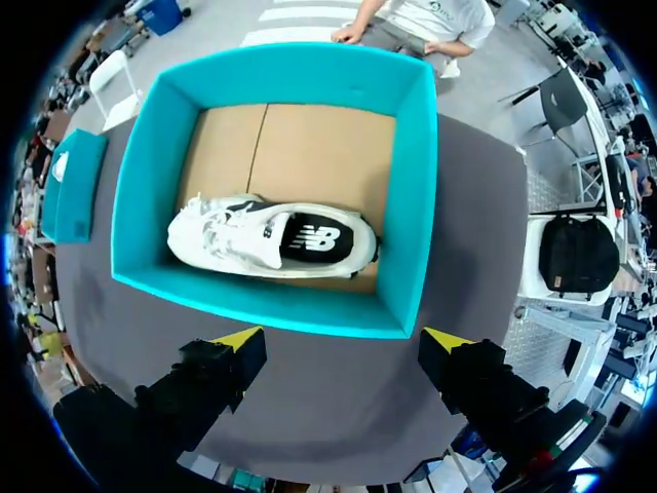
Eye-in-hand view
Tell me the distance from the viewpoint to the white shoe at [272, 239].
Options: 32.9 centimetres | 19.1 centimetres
19.1 centimetres
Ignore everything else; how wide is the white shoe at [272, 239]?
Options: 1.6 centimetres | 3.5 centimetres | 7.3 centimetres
7.3 centimetres
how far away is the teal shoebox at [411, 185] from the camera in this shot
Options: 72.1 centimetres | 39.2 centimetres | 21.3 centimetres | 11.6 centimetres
21.3 centimetres
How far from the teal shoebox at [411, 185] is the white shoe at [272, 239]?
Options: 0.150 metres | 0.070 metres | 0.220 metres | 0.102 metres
0.150 metres
